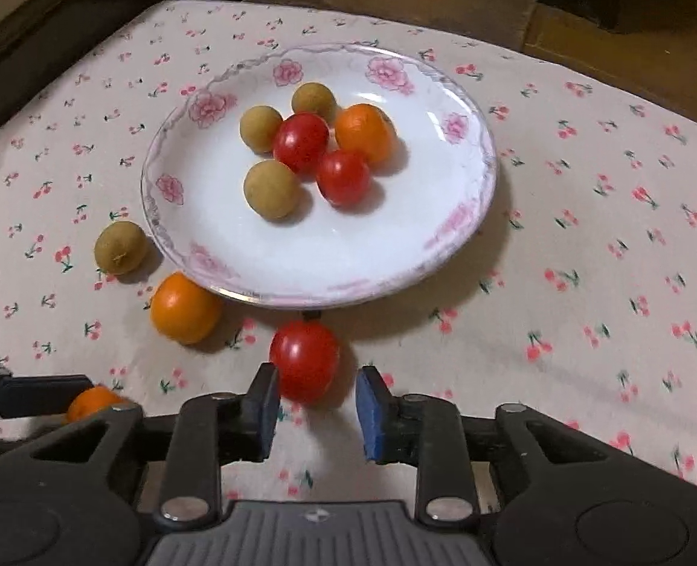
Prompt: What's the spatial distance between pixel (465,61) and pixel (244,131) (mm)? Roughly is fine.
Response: 173 mm

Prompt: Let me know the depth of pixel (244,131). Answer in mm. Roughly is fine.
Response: 248 mm

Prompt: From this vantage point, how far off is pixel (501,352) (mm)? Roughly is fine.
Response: 203 mm

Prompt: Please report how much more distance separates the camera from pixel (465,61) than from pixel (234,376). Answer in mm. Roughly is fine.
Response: 90 mm

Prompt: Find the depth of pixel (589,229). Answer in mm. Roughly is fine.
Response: 230 mm

